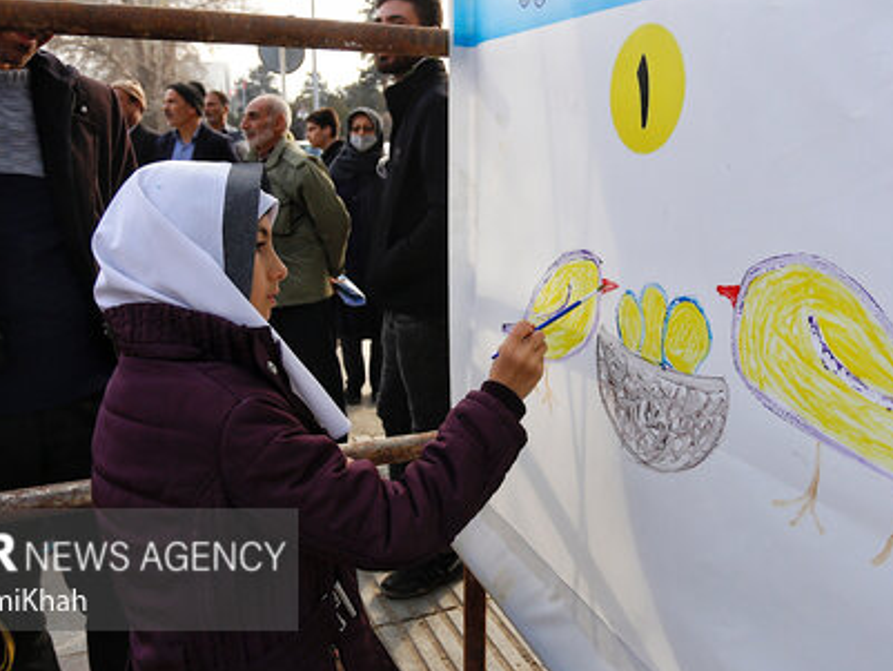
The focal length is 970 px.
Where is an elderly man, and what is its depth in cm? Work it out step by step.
Pixel: (301, 239)
Edges: (275, 96), (337, 404)
Apparent size = √((337 − 275)² + (404 − 96)²) = 314 px
Physical size ≈ 127.8 cm
Depth = focal length × physical size / apparent size = 970 × 127.8 / 314 = 394.8 cm
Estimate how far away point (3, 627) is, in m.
2.212
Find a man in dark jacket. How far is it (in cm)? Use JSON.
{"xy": [415, 255], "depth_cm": 284.1}
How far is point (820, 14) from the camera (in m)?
1.303
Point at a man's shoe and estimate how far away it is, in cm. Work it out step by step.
Pixel: (422, 578)
Edges: (381, 591), (462, 565)
Apparent size = √((462 − 381)² + (591 − 565)²) = 85 px
Physical size ≈ 27.7 cm
Depth = focal length × physical size / apparent size = 970 × 27.7 / 85 = 316.1 cm
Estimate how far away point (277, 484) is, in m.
1.580
